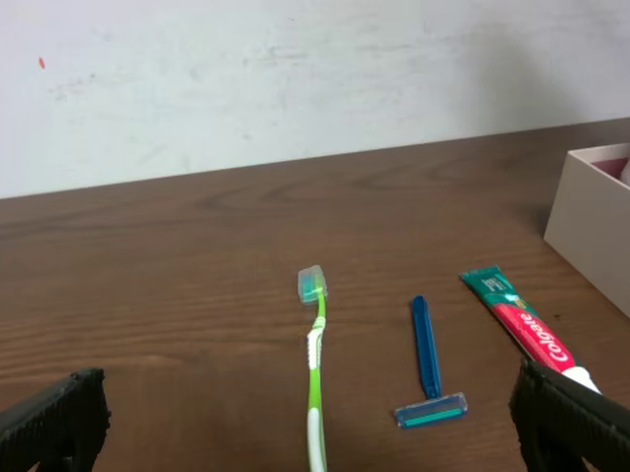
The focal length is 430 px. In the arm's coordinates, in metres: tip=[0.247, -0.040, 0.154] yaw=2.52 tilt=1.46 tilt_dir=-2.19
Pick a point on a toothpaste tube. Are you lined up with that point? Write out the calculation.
Toothpaste tube: at (486, 281)
Where the gripper would land if lowered straight down: below the image
Offset right in the image ≈ 0.146 m
Offset up in the image ≈ 0.215 m
Image right, in the arm's axes = (cos(yaw), sin(yaw)) = (cos(2.52), sin(2.52)) = (-0.813, 0.582)
Image up, in the arm's axes = (-sin(yaw), cos(yaw)) = (-0.582, -0.813)
Move = offset right × image right + offset up × image up = 0.146 × (-0.813, 0.582) + 0.215 × (-0.582, -0.813) = (-0.244, -0.090) m
New position = tip + move = (0.247, -0.040) + (-0.244, -0.090) = (0.003, -0.130) m
Distance to move = √((-0.244)² + (-0.090)²) = 0.260 m
Lined up (within 0.02 m)? 0.260 ≥ 0.02, so no
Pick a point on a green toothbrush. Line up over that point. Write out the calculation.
Green toothbrush: at (311, 277)
Where the gripper would land if lowered straight down: below the image
Offset right in the image ≈ 0.003 m
Offset up in the image ≈ 0.235 m
Image right, in the arm's axes = (cos(yaw), sin(yaw)) = (cos(2.52), sin(2.52)) = (-0.813, 0.582)
Image up, in the arm's axes = (-sin(yaw), cos(yaw)) = (-0.582, -0.813)
Move = offset right × image right + offset up × image up = 0.003 × (-0.813, 0.582) + 0.235 × (-0.582, -0.813) = (-0.139, -0.189) m
New position = tip + move = (0.247, -0.040) + (-0.139, -0.189) = (0.108, -0.229) m
Distance to move = √((-0.139)² + (-0.189)²) = 0.235 m
Lined up already (within 0.02 m)? 0.235 ≥ 0.02, so no
